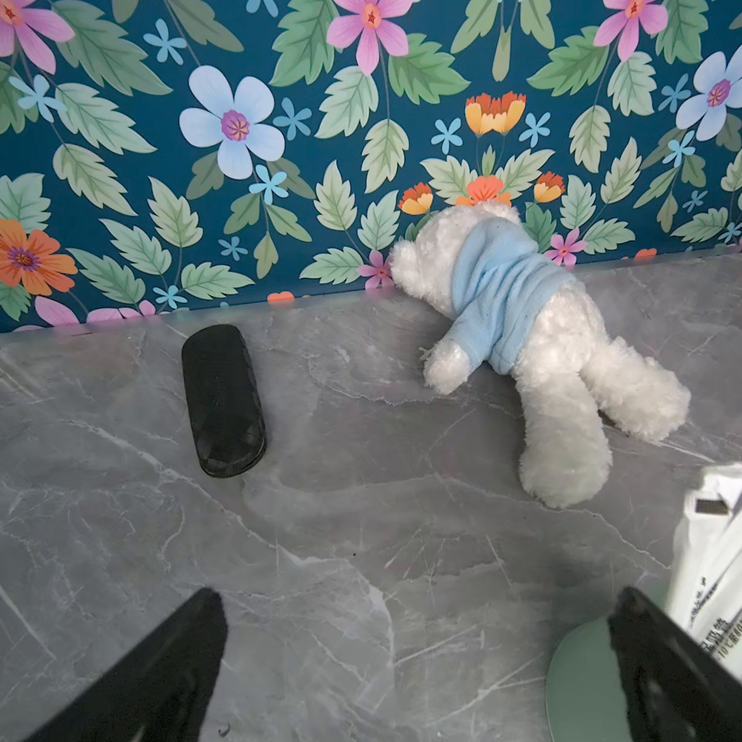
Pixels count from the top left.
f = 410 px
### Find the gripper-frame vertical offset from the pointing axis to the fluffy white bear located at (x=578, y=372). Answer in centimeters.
It's 7.7 centimeters down in the gripper's frame.

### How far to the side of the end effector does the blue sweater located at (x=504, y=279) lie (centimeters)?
7.2 centimeters to the right, roughly.

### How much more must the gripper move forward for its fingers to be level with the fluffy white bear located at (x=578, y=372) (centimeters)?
Still 26.5 centimeters.

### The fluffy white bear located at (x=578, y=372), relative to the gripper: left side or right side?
Going by the photo, right.

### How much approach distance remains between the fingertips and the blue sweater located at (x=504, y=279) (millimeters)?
Still 310 millimeters.

